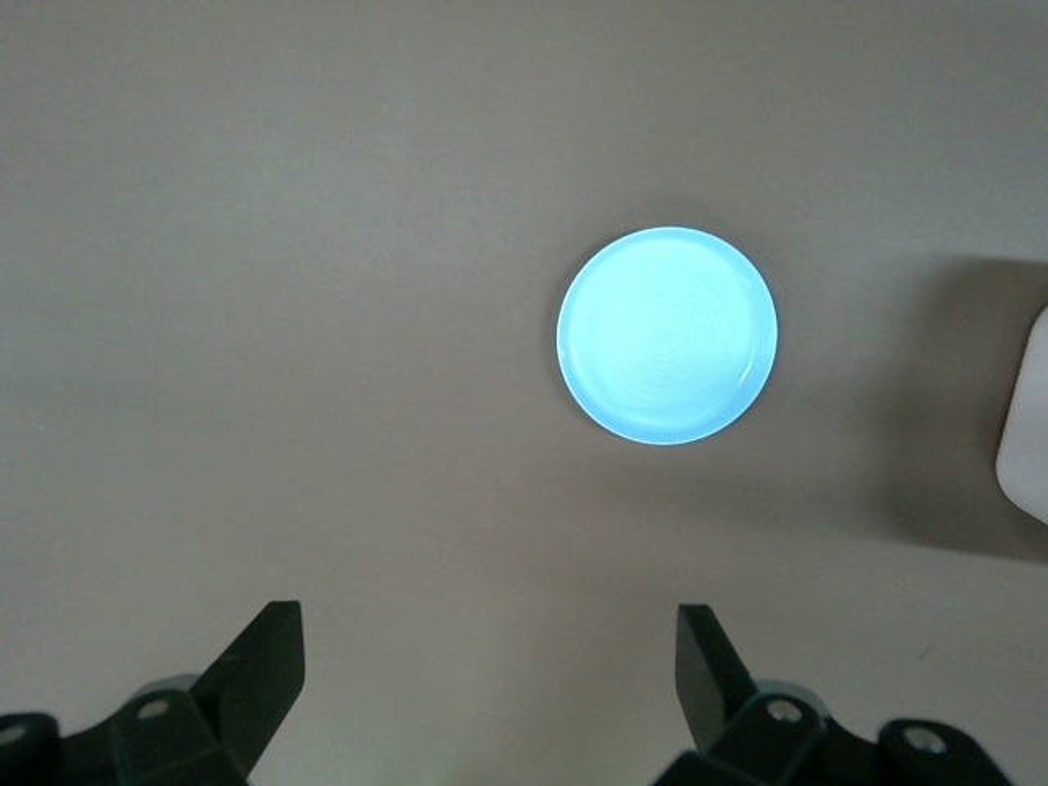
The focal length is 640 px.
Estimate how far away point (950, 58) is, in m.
0.505
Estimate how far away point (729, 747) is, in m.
0.095
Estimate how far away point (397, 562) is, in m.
0.617
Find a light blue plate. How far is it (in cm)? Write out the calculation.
Pixel: (667, 328)
Endpoints: (557, 336), (776, 336)
Span in pixels = 776 - 557 = 219 px
True span: about 18.6 cm
Depth = focal length * true span / span in pixels = 640 * 18.6 / 219 = 54.4 cm
